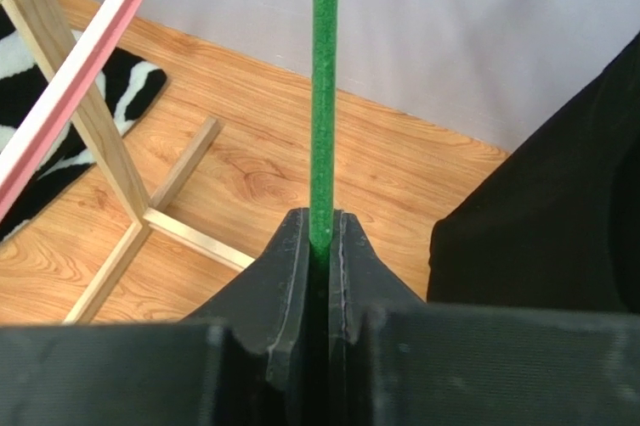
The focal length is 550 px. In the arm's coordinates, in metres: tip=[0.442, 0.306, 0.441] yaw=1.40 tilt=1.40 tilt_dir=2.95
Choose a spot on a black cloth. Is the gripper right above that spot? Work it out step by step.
Black cloth: at (575, 233)
Spot straight below the gripper: (278, 400)
Gap right in the image ≈ 0.151 m
Gap up in the image ≈ 0.053 m
Image right, in the arm's axes = (cos(yaw), sin(yaw)) = (cos(1.40), sin(1.40)) = (0.170, 0.985)
Image up, in the arm's axes = (-sin(yaw), cos(yaw)) = (-0.985, 0.170)
Move = gap right × image right + gap up × image up = 0.151 × (0.170, 0.985) + 0.053 × (-0.985, 0.170) = (-0.027, 0.158) m
Goal = tip + move = (0.442, 0.306) + (-0.027, 0.158) = (0.415, 0.464) m
Length of the move = √((-0.027)² + 0.158²) = 0.160 m
Lined up (within 0.02 m)? 0.160 ≥ 0.02, so no
